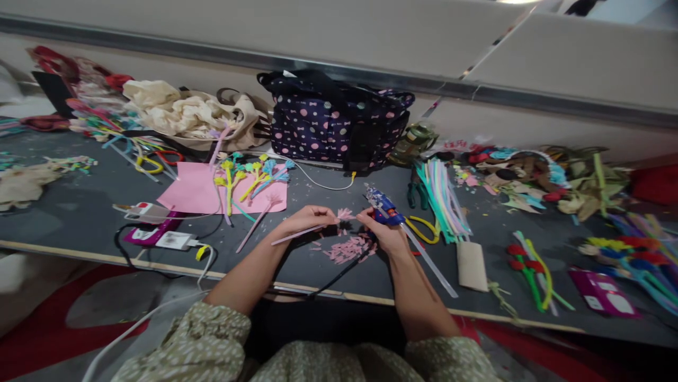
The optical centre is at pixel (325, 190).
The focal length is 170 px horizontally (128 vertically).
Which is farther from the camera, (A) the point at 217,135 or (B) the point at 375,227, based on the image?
(A) the point at 217,135

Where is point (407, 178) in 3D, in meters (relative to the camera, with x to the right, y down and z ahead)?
(0.265, -0.052, 0.541)

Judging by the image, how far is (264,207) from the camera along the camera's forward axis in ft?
1.38

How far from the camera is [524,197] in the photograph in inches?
21.19

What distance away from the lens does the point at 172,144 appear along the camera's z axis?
0.53 meters

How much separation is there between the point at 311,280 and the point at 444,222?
367mm

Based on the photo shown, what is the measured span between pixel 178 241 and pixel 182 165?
0.28 m

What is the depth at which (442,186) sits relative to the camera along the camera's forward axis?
0.49 metres

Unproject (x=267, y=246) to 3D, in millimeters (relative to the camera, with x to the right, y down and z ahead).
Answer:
(-108, 138, 311)

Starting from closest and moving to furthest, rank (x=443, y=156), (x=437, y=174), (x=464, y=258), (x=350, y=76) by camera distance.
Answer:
(x=464, y=258) → (x=350, y=76) → (x=437, y=174) → (x=443, y=156)

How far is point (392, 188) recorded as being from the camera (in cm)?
51.4

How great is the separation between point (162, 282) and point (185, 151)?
1010 mm

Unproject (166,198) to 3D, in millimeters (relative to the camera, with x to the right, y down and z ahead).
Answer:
(-386, 24, 407)

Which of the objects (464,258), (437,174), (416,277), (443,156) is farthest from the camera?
(443,156)

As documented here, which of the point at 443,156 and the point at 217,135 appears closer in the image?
the point at 217,135

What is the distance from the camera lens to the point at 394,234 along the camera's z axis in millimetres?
301

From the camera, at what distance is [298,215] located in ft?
1.11

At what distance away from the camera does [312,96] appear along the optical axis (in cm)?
36.9

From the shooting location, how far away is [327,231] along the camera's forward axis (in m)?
0.41

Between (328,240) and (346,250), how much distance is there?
4.8 cm

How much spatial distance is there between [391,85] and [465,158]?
17.83 inches

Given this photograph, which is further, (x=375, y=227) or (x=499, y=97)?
(x=499, y=97)

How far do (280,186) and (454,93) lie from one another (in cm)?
52.7
